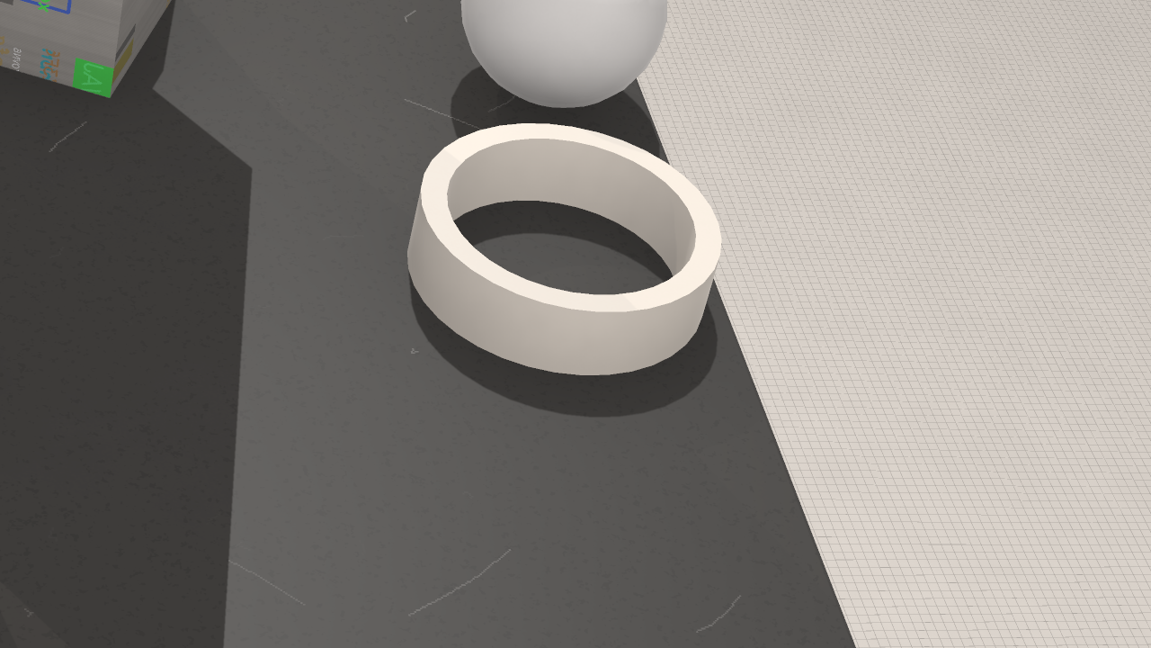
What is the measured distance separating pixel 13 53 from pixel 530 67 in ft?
0.528

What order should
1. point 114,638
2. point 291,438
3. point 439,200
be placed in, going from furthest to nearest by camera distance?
point 439,200
point 291,438
point 114,638

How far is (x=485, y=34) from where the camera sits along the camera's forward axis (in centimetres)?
97.2

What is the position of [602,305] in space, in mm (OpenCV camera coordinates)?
(8, -5, 886)

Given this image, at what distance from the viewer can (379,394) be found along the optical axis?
0.872 m

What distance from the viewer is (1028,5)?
115.64 inches

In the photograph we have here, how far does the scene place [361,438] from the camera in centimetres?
85.6

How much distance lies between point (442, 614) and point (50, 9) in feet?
0.826

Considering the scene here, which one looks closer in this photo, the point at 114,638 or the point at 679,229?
the point at 114,638

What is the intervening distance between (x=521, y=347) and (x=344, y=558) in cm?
10.4

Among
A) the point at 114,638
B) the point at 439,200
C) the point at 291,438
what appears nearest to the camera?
the point at 114,638

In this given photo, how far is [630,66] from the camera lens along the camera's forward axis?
0.975m

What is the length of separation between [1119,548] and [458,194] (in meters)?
1.479

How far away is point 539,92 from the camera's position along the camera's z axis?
97.7cm

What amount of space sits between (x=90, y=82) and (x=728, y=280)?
1.567 m

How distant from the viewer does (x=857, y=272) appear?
2541 millimetres

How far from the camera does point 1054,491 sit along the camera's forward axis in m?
2.369

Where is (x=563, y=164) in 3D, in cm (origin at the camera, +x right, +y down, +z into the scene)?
(-0.4, -5.0, 95.3)

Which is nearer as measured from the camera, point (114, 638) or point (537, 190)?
point (114, 638)

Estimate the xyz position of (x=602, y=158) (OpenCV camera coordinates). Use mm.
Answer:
(8, -51, 950)

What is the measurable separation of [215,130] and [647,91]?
174.8 cm

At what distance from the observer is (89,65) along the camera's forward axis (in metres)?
0.950
